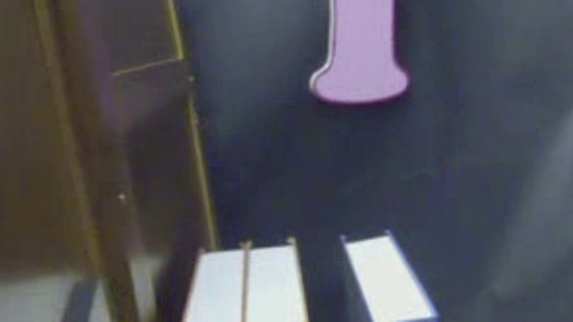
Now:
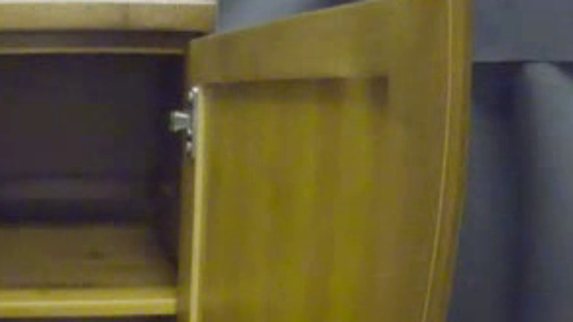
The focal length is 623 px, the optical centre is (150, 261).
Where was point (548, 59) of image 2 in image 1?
out of view
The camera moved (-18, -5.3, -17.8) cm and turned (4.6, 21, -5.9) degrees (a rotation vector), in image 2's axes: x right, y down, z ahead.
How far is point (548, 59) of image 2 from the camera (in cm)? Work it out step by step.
Same point in image 1: out of view, so can't triangulate
Depth by eye ≈ 75.6 cm
